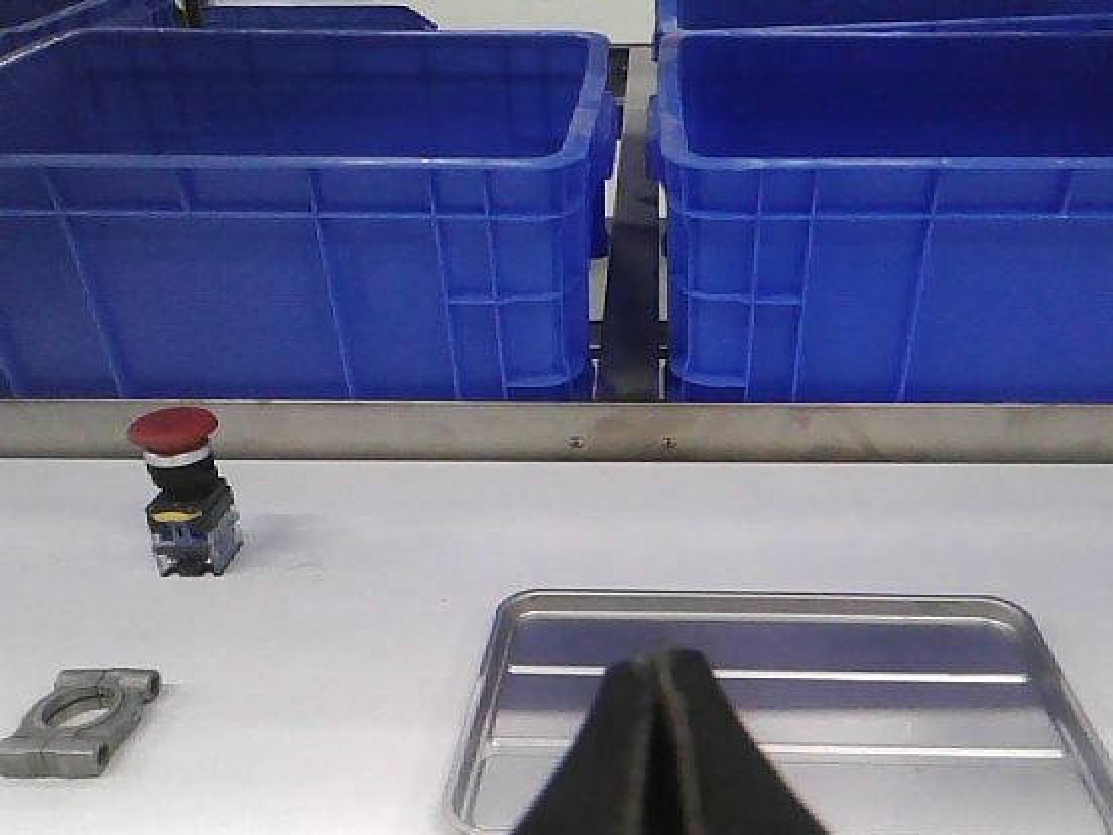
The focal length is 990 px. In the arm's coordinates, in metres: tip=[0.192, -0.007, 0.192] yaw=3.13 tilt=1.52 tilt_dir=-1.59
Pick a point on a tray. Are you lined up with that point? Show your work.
Tray: pixel (807, 757)
Where the gripper would land if lowered vertically: below the picture
Gap right in the picture ≈ 0.060 m
Gap up in the picture ≈ 0.203 m
Picture right, in the arm's axes = (cos(yaw), sin(yaw)) = (cos(3.13), sin(3.13)) = (-1.000, 0.012)
Picture up, in the arm's axes = (-sin(yaw), cos(yaw)) = (-0.012, -1.000)
Move = gap right × picture right + gap up × picture up = 0.060 × (-1.000, 0.012) + 0.203 × (-0.012, -1.000) = (-0.062, -0.202) m
Goal = tip + move = (0.192, -0.007) + (-0.062, -0.202) = (0.130, -0.209) m
Length of the move = √((-0.062)² + (-0.202)²) = 0.211 m
Lined up (within 0.02 m)? 0.211 ≥ 0.02, so no
